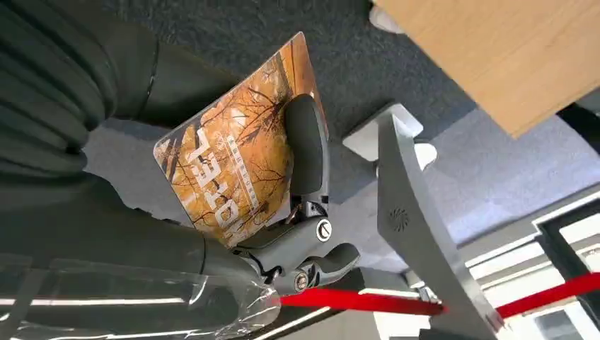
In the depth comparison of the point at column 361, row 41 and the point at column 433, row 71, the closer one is the point at column 361, row 41.
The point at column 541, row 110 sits 0.45 meters from the camera.
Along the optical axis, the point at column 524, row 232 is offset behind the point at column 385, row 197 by 1.75 meters.
